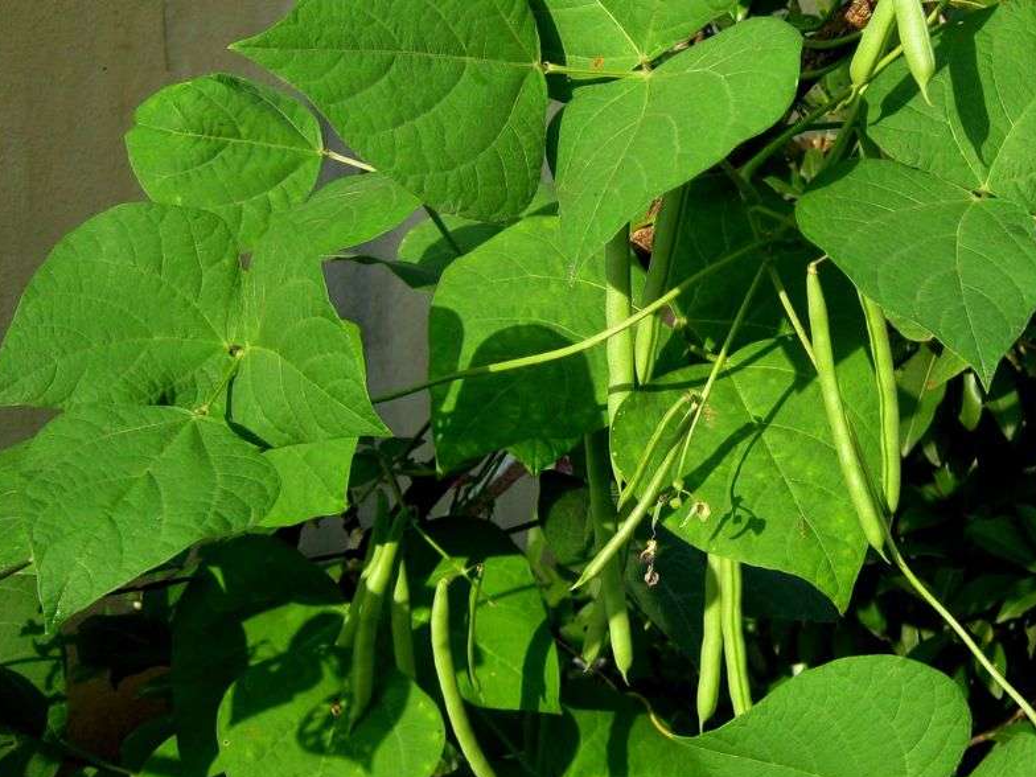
1. Determine the distance from the green stem at x=579, y=344 to the green bean pod at x=839, y=416. [meters] Reply in plain English.
approx 0.109 m
2. How far do you reckon the spot at pixel x=216, y=638 is from the heart-shaped leaf at x=321, y=755? [meters] Reply in plain English.
It comes to 0.098 m.
3. Report the depth value at the heart-shaped leaf at x=321, y=755. [meters] Reply in plain English.
Around 0.775 m.
4. Find the distance between the green stem at x=579, y=344 and the camera. [meters] Reply in plain English.
It's about 0.729 m away.
5. the spot at pixel x=216, y=638 or the spot at pixel x=431, y=102 nearer to camera
Reply in plain English.
The spot at pixel x=431, y=102, it seems.
6. What is the Euclidean distance between the spot at pixel x=226, y=288 and the spot at pixel x=431, y=102? [meters] Reply in plain English.
That's roughly 0.139 m.
7. Give me the depth of the green bean pod at x=839, y=416. [meters] Reply in plain English.
Roughly 0.714 m from the viewpoint.
8. Say the depth of the spot at pixel x=226, y=288. [meters] Reply in plain English.
0.750 m or so.
